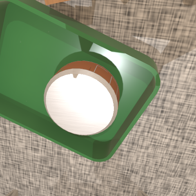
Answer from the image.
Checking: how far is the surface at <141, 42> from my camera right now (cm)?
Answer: 22.9 cm
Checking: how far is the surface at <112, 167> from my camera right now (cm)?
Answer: 31.8 cm
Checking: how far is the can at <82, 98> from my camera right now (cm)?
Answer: 22.8 cm
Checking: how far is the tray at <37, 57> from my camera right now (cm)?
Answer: 25.3 cm
